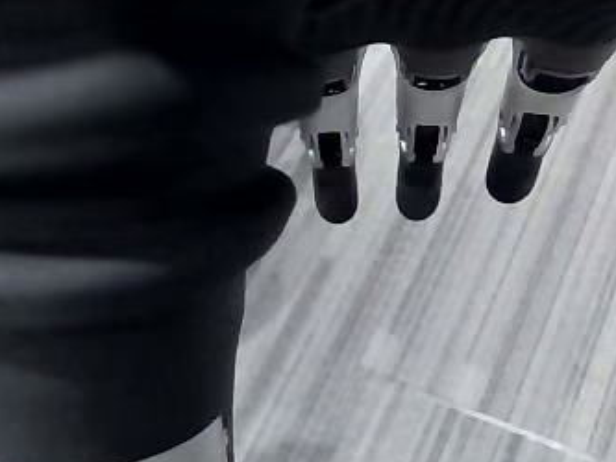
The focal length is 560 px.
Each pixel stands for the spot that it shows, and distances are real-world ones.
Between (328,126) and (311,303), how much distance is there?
0.544 metres

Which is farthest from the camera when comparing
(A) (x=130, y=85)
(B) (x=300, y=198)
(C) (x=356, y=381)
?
(B) (x=300, y=198)

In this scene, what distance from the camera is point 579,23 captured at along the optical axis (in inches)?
3.14

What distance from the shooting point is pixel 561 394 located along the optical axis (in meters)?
0.532

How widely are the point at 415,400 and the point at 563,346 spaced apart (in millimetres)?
169

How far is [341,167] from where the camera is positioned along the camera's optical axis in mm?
165

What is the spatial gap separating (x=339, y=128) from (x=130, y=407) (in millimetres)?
114

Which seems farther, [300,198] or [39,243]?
[300,198]

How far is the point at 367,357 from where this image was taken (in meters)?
0.619

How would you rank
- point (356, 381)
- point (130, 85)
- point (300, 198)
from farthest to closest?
point (300, 198)
point (356, 381)
point (130, 85)

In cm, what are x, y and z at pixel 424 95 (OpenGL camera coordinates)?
(2.9, 3.2, -14.0)

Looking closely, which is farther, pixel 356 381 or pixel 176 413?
pixel 356 381

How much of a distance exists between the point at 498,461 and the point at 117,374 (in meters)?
0.554

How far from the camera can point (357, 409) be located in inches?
23.11

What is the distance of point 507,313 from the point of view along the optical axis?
59.8cm

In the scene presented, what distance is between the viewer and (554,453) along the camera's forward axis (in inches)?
19.78

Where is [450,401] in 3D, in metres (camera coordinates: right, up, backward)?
(0.152, -0.181, -0.562)

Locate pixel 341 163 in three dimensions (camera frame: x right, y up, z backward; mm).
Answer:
(10, 19, -164)

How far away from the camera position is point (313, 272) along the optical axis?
0.707m

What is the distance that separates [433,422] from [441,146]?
1.511ft

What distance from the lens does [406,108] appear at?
0.151 metres

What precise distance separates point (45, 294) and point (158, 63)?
19 mm

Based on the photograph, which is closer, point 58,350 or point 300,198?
point 58,350
